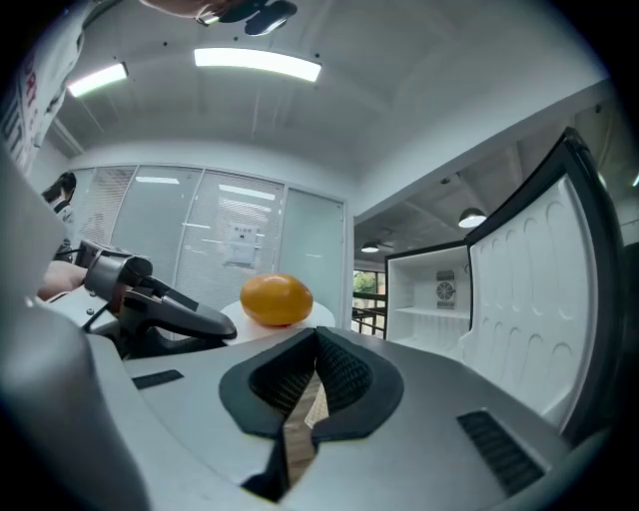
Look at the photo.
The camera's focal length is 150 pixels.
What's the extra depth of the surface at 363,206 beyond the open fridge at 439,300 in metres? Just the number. 1.50
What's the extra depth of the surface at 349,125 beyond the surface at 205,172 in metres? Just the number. 0.30
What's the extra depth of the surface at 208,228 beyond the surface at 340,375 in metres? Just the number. 1.40
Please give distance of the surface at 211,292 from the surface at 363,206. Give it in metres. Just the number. 2.24
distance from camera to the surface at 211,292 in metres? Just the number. 1.40
